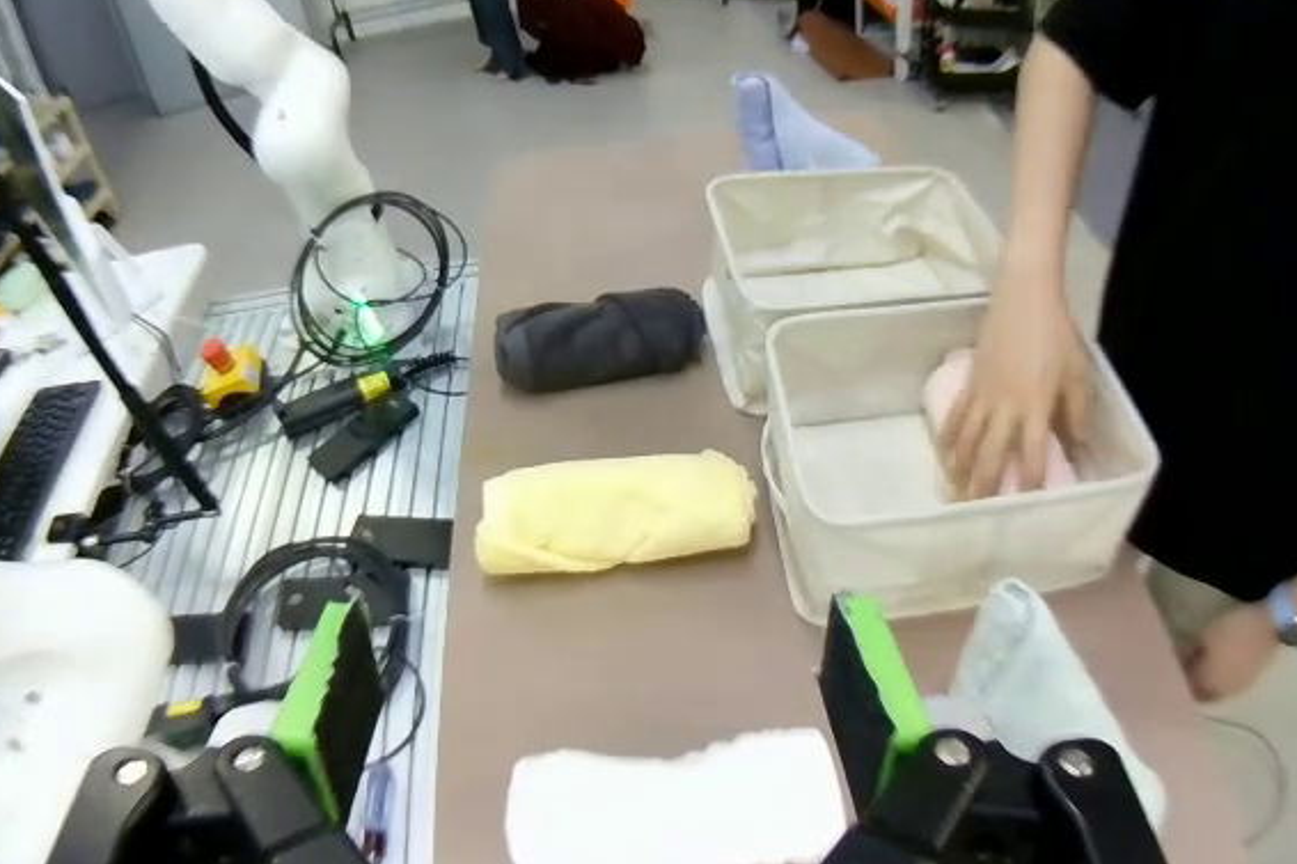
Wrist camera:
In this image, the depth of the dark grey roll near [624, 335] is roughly 31.9 inches.
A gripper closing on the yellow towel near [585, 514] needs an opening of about 3.3 inches.
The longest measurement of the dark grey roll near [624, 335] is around 8.2 inches.
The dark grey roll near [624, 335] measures 3.3 inches across.
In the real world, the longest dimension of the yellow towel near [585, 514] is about 8.6 inches.
